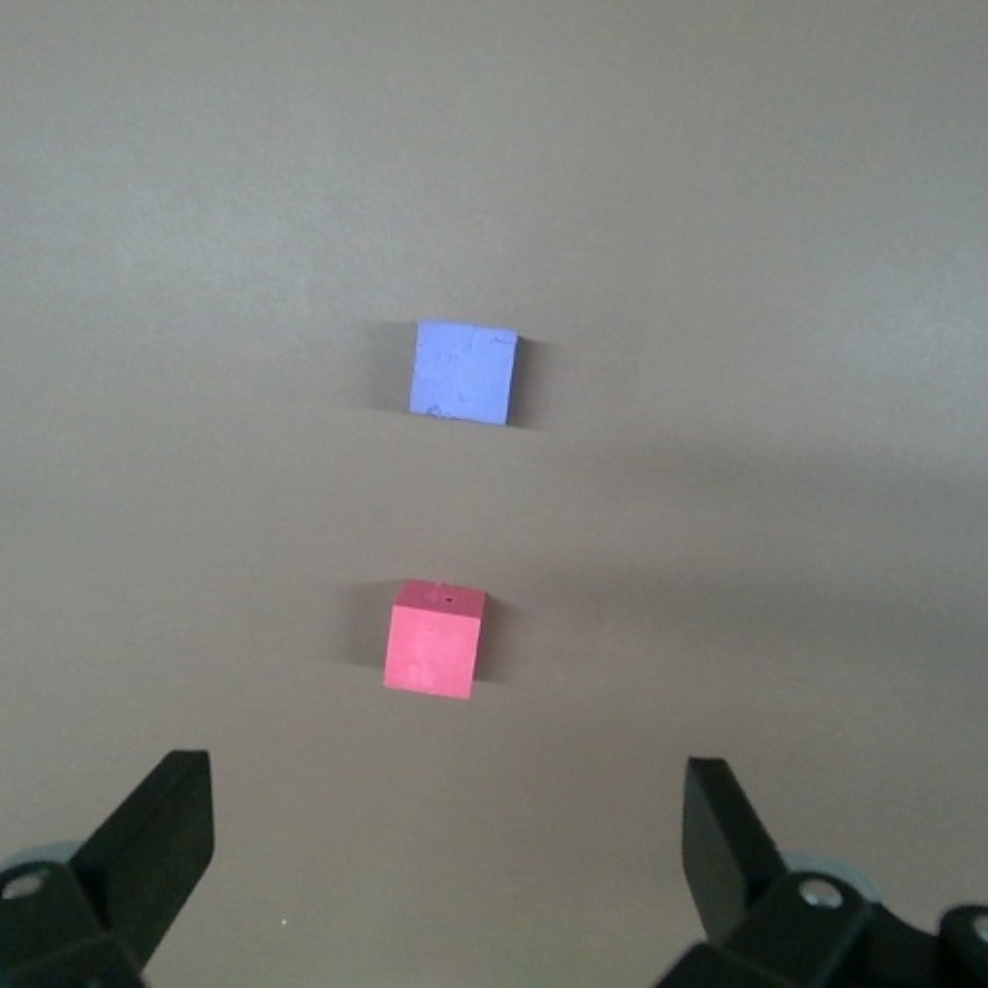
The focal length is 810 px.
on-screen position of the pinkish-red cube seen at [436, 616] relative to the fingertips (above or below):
Above.
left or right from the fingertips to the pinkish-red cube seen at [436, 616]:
Left.
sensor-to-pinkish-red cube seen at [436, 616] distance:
53.6 cm.
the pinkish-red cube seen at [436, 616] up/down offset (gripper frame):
4.8 cm down.
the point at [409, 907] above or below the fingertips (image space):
Below.
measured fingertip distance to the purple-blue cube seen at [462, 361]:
36.9 cm.
